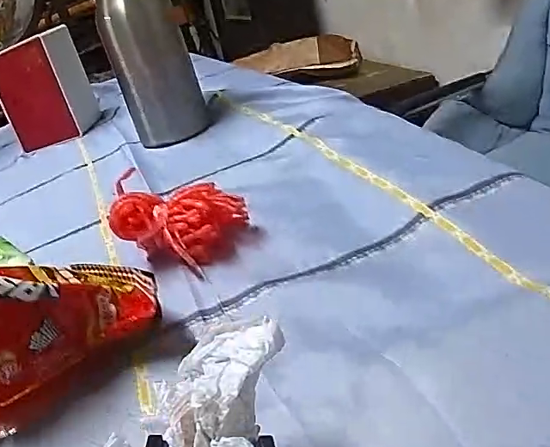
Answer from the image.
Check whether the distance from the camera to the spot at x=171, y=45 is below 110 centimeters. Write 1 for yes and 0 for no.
1

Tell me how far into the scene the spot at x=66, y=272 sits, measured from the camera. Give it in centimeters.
Approximately 22 centimeters.

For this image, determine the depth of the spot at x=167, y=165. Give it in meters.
Roughly 0.44 meters from the viewpoint.

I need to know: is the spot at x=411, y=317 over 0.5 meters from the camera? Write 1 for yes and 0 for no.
0

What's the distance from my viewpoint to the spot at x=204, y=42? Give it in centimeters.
260 centimeters.

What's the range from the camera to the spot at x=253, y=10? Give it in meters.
About 1.86 meters from the camera.

